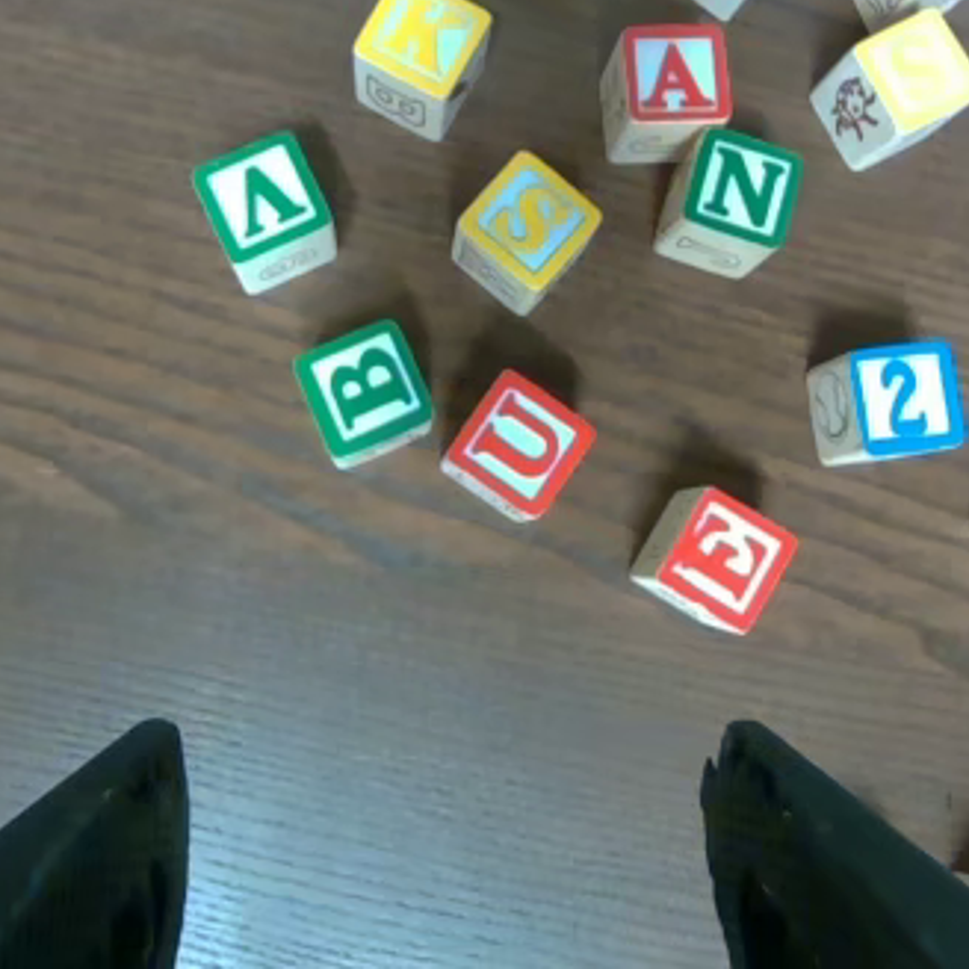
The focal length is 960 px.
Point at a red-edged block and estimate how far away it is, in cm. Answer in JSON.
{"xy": [527, 438], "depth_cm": 25.6}
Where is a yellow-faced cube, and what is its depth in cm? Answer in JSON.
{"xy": [527, 226], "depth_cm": 26.3}
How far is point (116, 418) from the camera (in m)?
0.280
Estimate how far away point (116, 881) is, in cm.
7.6
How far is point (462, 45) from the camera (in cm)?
26.7
